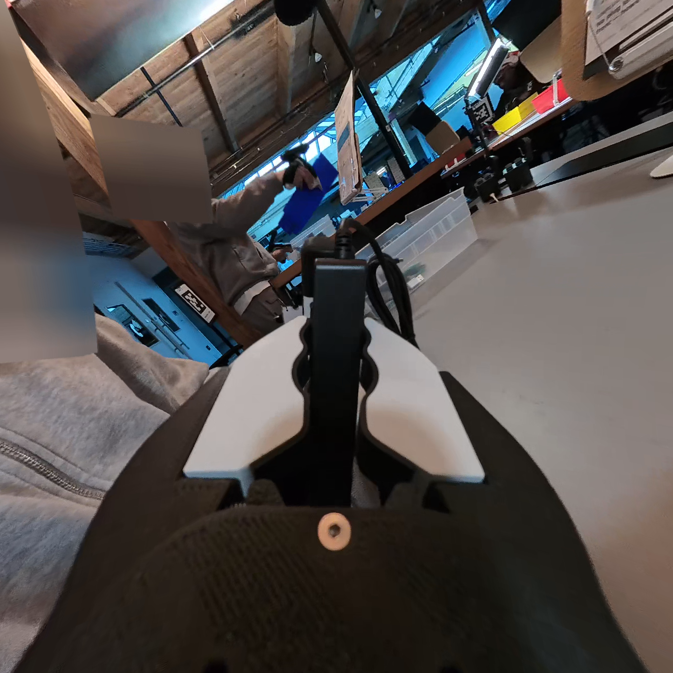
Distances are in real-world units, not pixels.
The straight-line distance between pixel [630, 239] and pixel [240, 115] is 6.36 meters.
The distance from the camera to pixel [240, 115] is 4.98 meters.
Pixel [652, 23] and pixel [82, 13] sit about 2.77 meters from each other.
